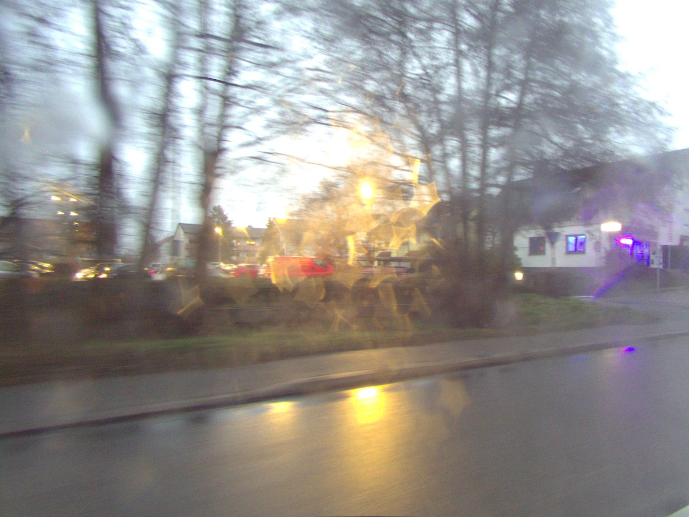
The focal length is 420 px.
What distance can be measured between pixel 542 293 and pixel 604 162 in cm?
1024

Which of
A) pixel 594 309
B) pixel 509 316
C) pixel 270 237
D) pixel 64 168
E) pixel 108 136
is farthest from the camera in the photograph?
pixel 270 237

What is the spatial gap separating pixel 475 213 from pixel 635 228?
5081 mm

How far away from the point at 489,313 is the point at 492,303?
395 mm

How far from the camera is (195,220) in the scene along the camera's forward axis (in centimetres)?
938

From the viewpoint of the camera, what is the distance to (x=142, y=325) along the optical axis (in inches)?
336

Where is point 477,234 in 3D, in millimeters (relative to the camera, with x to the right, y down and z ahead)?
(4585, -781, 14285)

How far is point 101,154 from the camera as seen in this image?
865cm

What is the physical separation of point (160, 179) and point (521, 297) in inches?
542

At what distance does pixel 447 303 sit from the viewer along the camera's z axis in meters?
14.2

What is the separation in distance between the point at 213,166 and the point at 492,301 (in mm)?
9979

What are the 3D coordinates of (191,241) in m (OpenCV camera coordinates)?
(-3.21, -0.34, 9.22)

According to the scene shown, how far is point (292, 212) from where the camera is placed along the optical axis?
1569 cm

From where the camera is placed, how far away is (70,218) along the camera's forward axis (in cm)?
790

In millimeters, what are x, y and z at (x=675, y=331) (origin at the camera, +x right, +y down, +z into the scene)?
(8185, 1738, 9974)

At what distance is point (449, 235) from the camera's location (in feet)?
45.5

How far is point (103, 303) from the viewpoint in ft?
26.8

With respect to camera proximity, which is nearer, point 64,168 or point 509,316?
point 64,168

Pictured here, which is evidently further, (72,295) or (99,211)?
(99,211)

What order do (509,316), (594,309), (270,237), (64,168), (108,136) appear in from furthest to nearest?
(270,237) → (509,316) → (594,309) → (108,136) → (64,168)

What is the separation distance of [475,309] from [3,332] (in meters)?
12.0

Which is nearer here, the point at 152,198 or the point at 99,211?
the point at 152,198

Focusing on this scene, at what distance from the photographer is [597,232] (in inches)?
1089
